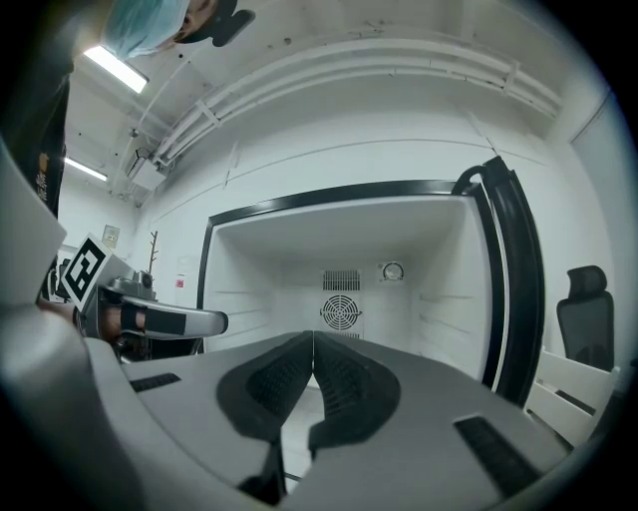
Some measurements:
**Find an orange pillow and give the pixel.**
Not visible.

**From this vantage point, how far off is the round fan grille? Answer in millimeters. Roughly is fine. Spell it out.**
Three hundred twenty-six millimetres.

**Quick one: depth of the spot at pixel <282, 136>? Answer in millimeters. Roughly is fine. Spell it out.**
One thousand two hundred nine millimetres.

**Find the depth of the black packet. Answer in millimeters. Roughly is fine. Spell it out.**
No black packet visible.

